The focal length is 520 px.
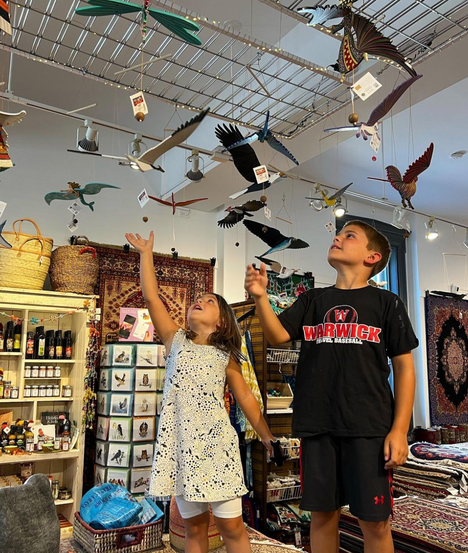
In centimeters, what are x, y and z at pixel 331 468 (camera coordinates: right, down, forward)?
(32, 62, 169)

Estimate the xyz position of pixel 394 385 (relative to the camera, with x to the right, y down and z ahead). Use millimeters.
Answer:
(576, 390, 1877)

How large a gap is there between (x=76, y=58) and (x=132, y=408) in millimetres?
2626

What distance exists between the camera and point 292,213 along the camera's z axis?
19.7ft

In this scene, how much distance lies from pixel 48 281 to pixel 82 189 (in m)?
1.32

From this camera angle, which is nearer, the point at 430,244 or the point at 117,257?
the point at 117,257

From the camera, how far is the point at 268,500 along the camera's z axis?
414 centimetres

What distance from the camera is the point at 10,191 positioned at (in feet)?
14.7

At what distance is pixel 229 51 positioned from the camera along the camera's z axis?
3605 millimetres

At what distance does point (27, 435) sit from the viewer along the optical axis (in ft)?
13.0

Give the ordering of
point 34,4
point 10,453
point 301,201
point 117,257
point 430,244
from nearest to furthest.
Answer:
point 34,4, point 10,453, point 117,257, point 301,201, point 430,244

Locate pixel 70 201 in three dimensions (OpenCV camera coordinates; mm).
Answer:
(-1513, -695, 4845)

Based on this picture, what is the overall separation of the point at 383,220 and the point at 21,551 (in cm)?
601

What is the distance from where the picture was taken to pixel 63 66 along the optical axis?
10.1 ft

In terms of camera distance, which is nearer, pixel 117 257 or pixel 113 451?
pixel 113 451

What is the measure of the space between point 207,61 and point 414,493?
12.5ft

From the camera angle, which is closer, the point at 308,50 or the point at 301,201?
the point at 308,50

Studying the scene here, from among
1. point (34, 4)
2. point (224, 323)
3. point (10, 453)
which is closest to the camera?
point (224, 323)

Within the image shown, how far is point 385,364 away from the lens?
1.78m

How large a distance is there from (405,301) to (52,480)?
4843 millimetres

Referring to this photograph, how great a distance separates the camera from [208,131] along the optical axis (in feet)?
14.6

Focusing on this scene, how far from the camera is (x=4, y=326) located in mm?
4149

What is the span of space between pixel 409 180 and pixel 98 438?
3.10 m
